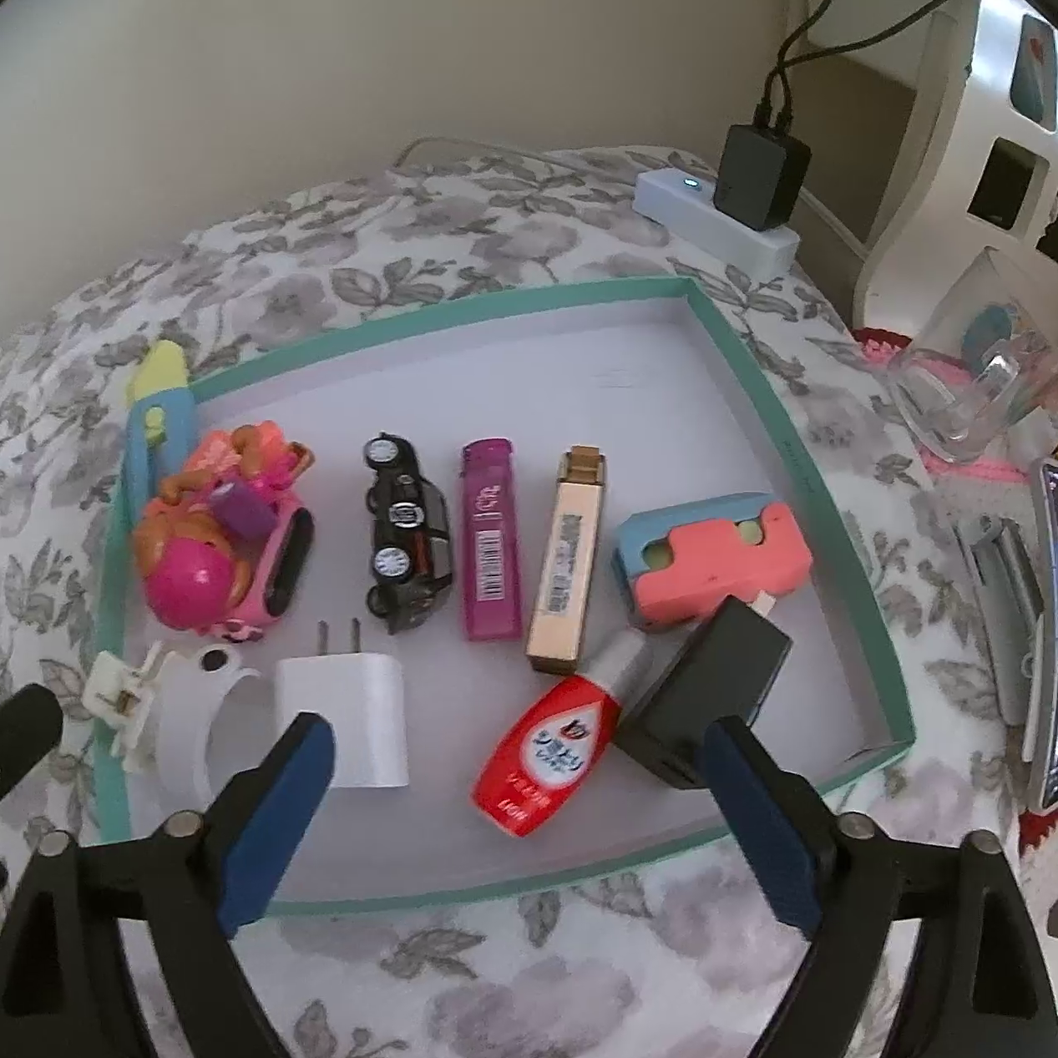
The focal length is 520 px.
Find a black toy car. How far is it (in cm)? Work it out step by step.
Pixel: (404, 544)
Endpoints: (372, 533), (451, 531)
Size in pixels = sqrt((451 - 372)^2 + (533 - 531)^2) = 79 px
Physical size ≈ 2.7 cm
Depth = focal length * physical size / size in pixels = 520 * 2.7 / 79 = 17.8 cm
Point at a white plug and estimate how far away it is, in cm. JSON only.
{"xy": [347, 722], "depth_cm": 14.5}
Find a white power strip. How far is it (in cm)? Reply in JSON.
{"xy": [715, 213], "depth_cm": 24.9}
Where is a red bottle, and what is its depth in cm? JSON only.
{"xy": [545, 746], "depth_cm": 14.6}
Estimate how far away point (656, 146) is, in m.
0.344
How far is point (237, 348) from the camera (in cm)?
25.9
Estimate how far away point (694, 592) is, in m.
0.162
